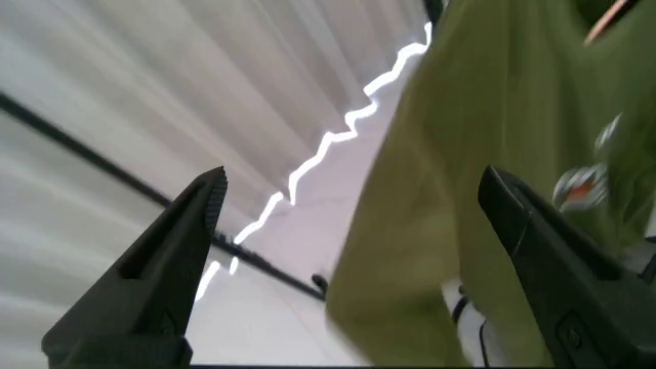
### Depth to point x=201, y=160, please. Roughly is fine.
Point x=201, y=160 lies at roughly 1.3 m from the camera.

### Which of the two, point x=283, y=98 or point x=166, y=32, is further from the camera?
Given point x=283, y=98 and point x=166, y=32, the farther one from the lens is point x=283, y=98.

### Report the depth value at point x=267, y=285. Roughly is fine.
From where the picture was taken, point x=267, y=285 is about 1.4 m away.

### Say the depth of point x=16, y=336. Roughly is fine.
The z-distance from the camera to point x=16, y=336 is 1.1 m.

### What depth would a depth sensor at the camera report for point x=335, y=37? Roughly is fine.
The camera is separated from point x=335, y=37 by 1.4 m.

### From where this photo was taken, how far away is point x=228, y=305? Roughly is fine.
Point x=228, y=305 has a depth from the camera of 1.4 m.

### Quick check: how far is point x=267, y=285 from point x=228, y=305? Roughly is fine.
Going straight from point x=267, y=285 to point x=228, y=305 covers 0.2 m.

